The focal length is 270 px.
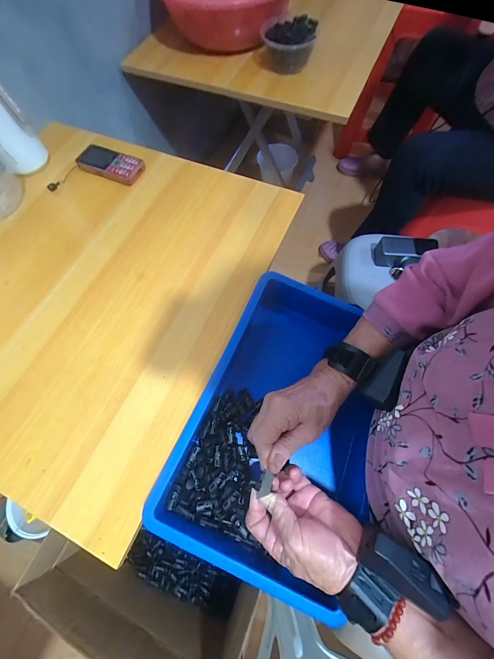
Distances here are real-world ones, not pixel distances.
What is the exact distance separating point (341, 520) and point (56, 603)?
54.4cm

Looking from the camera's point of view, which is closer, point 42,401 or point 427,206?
point 42,401

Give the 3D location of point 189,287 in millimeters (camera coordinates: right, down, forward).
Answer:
(-91, -67, 420)

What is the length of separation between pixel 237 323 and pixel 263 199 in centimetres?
26.0

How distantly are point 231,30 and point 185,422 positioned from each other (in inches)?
31.59

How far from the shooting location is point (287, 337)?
1.511ft

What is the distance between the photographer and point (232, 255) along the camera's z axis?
44.0 centimetres

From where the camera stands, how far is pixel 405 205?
0.730m

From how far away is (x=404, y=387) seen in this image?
0.290 m

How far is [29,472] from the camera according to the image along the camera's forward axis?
32.4 centimetres

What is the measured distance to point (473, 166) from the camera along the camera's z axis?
0.631 metres

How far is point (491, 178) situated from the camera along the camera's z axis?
0.640m

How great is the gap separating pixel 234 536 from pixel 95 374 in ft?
0.912

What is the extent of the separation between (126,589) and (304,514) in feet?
1.765

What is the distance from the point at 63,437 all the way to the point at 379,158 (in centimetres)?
141.6

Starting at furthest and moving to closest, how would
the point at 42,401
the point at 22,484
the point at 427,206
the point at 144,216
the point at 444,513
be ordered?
1. the point at 427,206
2. the point at 144,216
3. the point at 42,401
4. the point at 22,484
5. the point at 444,513

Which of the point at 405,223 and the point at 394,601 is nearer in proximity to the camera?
the point at 394,601

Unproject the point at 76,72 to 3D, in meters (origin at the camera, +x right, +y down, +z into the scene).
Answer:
(-0.386, -0.583, 0.603)

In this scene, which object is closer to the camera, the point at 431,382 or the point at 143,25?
the point at 431,382

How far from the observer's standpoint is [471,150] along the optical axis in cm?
61.1

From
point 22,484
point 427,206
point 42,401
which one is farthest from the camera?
point 427,206

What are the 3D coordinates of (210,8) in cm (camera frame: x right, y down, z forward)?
(-7.5, -66.9, 55.3)

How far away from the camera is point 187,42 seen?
72.3 cm
